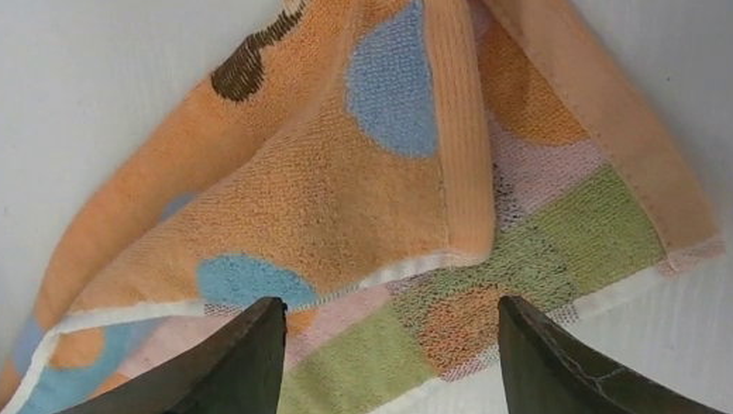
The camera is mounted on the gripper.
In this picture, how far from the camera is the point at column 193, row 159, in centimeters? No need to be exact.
23 centimeters
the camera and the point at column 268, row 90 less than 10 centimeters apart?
No
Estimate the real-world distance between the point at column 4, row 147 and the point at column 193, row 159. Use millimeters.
115 millimeters
